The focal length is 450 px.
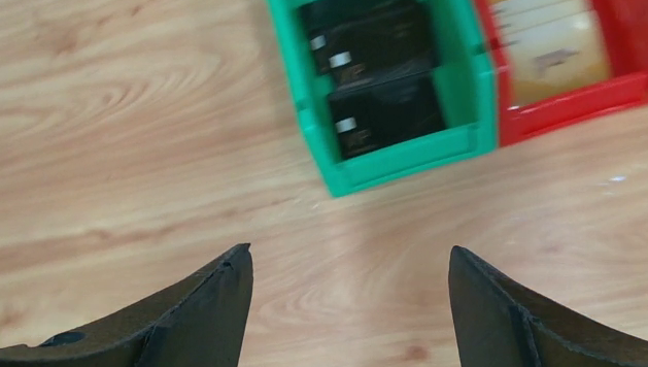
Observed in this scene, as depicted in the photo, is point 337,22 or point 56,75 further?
point 56,75

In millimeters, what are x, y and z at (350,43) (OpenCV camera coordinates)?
(21, -108, 350)

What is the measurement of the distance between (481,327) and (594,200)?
0.860 ft

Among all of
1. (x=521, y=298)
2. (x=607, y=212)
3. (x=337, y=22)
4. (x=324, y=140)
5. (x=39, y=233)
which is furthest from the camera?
(x=39, y=233)

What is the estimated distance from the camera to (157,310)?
3.55 inches

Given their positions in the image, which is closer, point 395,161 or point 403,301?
point 395,161

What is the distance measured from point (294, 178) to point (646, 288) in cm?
27.4

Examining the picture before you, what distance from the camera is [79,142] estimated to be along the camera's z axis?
0.389 metres

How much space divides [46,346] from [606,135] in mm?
359

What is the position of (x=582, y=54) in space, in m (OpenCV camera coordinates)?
(0.190, -0.095, 0.317)

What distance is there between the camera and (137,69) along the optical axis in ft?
1.269

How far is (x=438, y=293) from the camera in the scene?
0.327 meters

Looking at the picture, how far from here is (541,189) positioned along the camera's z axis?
322 millimetres

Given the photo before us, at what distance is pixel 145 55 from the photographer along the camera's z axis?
0.387 meters

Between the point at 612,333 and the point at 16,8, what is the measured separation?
499 millimetres

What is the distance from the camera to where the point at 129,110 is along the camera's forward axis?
1.261ft

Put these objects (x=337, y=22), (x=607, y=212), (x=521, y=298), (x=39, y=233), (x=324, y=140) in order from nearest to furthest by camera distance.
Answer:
(x=521, y=298) < (x=324, y=140) < (x=607, y=212) < (x=337, y=22) < (x=39, y=233)

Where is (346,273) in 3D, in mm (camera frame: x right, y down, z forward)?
(18, 70, 340)

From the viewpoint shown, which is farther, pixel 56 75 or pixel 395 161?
pixel 56 75

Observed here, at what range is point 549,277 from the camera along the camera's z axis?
1.031 ft

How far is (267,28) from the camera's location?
371mm

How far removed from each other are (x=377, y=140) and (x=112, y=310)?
0.255 meters

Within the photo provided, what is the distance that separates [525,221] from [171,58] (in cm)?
31.2
